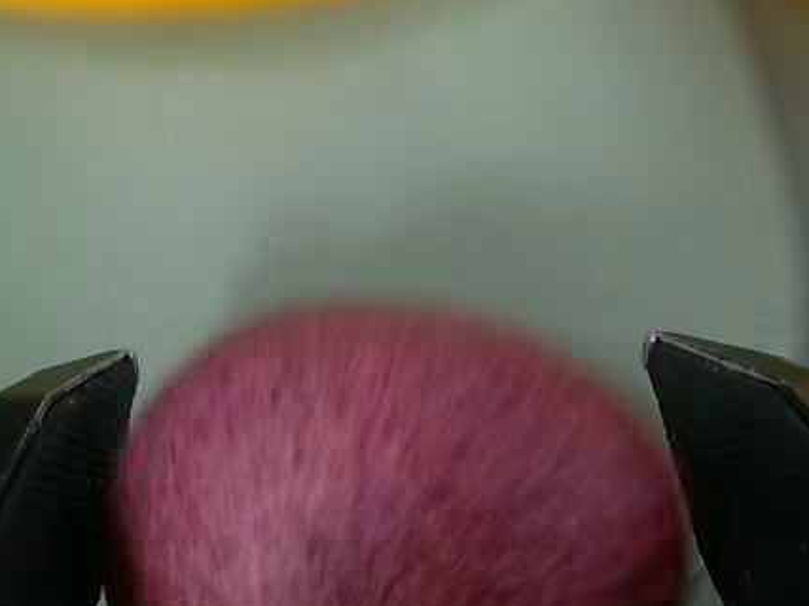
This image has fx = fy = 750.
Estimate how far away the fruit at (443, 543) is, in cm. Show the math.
Physical size: about 5.9 cm
Endpoints: (118, 543), (688, 543)
Size in the image = 688 - 118 = 570 px
Depth = focal length * physical size / size in the image = 750 * 5.9 / 570 = 7.8 cm
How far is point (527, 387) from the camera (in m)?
0.078
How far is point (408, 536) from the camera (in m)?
0.070
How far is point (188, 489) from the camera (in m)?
0.077
